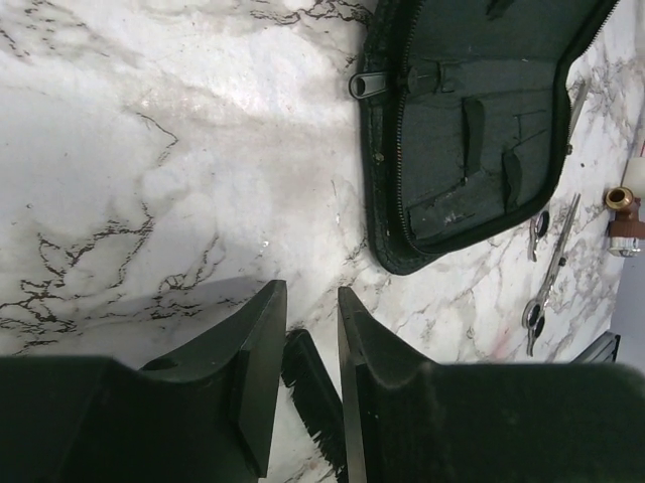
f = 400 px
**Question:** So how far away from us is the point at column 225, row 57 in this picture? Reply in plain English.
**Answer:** The z-distance from the camera to the point at column 225, row 57 is 13.0cm.

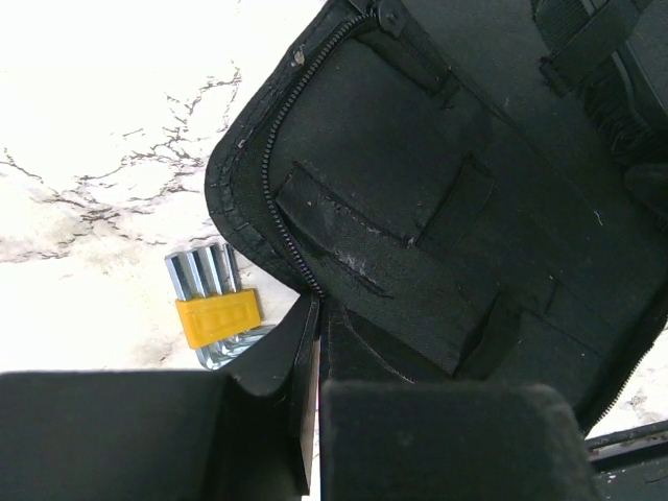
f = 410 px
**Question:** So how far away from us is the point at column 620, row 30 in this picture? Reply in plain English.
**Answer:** The z-distance from the camera to the point at column 620, row 30 is 15.7cm.

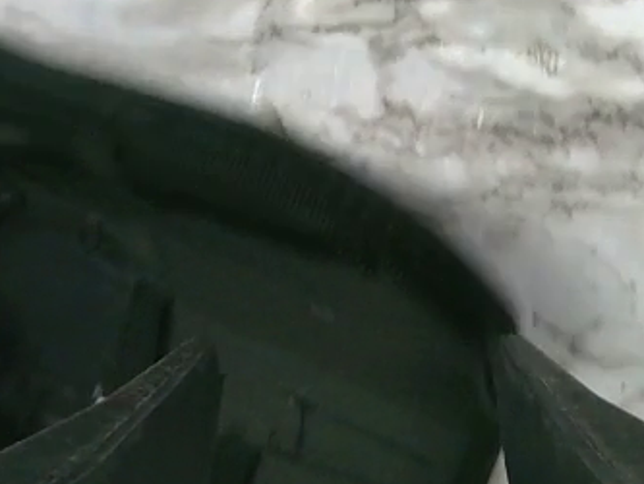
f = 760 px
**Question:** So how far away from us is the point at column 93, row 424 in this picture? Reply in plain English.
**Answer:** The z-distance from the camera to the point at column 93, row 424 is 10.1cm.

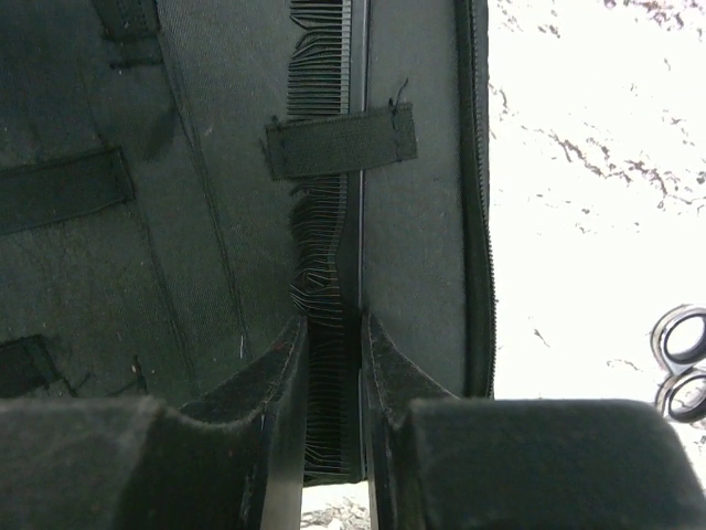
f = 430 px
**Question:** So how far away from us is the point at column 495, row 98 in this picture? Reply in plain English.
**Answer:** The z-distance from the camera to the point at column 495, row 98 is 13.9cm.

